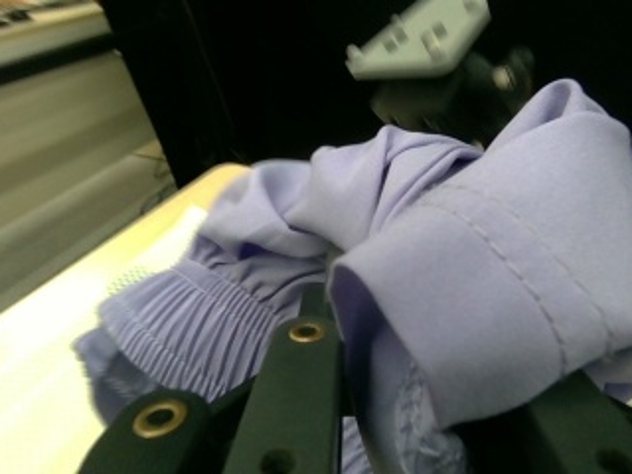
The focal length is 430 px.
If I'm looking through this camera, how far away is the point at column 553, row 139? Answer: 74 mm
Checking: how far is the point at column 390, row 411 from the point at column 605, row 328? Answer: 37 mm
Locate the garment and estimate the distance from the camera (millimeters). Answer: column 480, row 287, 63 mm
